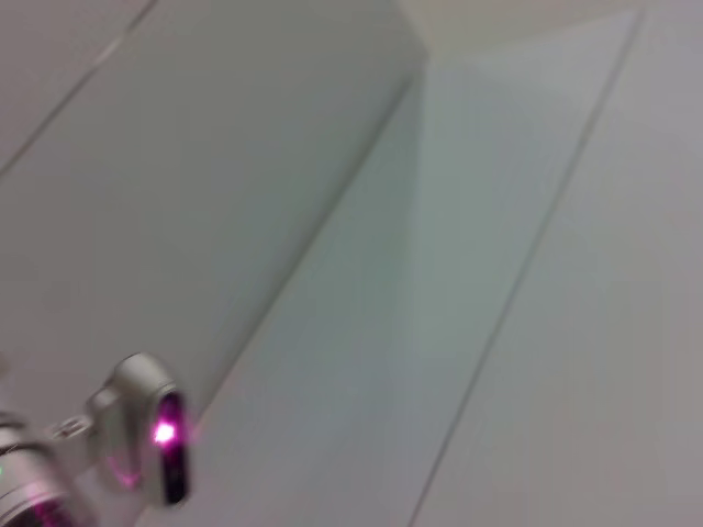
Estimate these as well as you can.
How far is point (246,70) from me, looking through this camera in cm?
82.0 cm
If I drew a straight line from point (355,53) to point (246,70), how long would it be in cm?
18.4 cm
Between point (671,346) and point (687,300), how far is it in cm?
4.3 cm
